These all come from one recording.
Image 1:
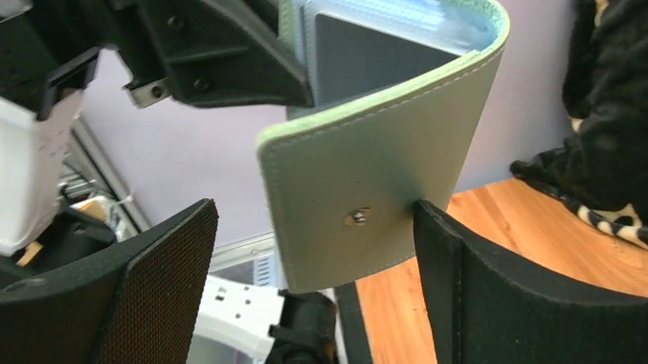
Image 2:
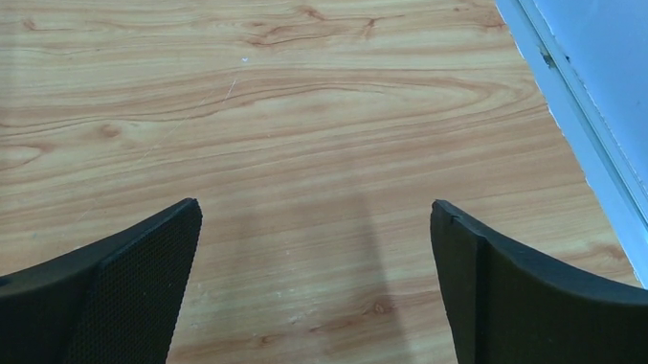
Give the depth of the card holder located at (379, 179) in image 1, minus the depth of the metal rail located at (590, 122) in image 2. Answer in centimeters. -20.4 cm.
